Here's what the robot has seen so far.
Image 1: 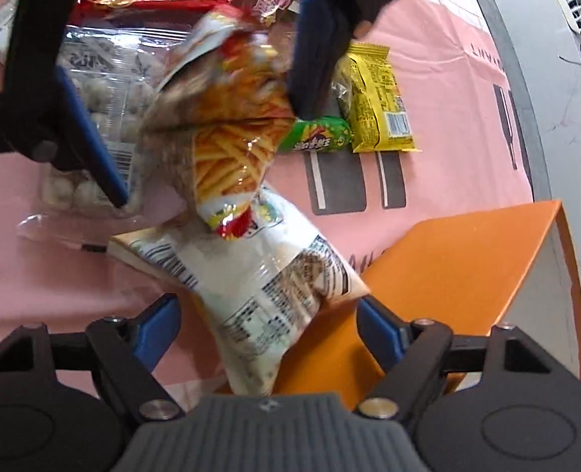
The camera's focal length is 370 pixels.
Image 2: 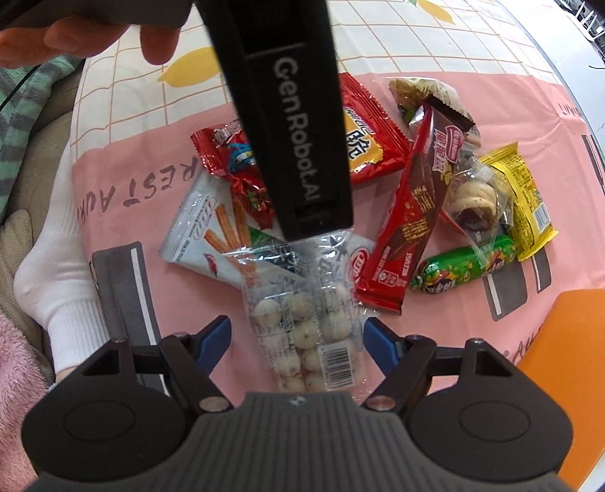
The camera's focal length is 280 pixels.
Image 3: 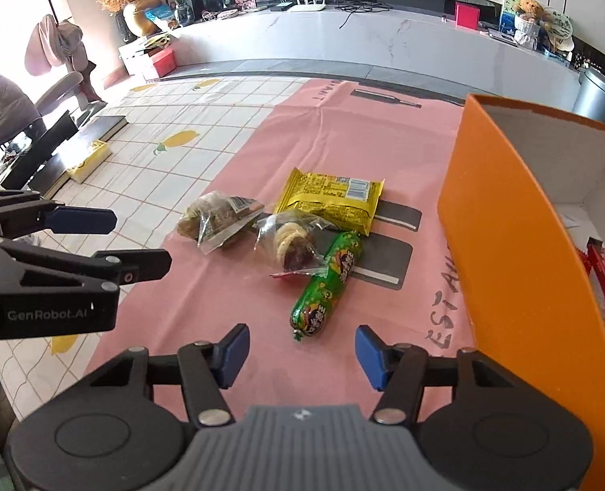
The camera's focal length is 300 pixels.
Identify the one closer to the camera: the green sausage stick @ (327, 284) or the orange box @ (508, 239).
The orange box
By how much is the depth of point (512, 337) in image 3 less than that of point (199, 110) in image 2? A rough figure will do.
50 millimetres
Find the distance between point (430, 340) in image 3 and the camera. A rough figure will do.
184 millimetres
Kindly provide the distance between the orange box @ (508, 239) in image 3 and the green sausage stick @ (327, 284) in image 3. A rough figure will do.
117 millimetres
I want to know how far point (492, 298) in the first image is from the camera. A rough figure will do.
138 millimetres
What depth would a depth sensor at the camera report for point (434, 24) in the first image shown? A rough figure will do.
309 millimetres
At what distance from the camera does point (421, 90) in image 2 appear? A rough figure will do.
151 millimetres
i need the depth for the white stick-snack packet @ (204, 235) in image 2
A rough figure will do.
157 millimetres
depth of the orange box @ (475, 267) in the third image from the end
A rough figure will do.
167 millimetres
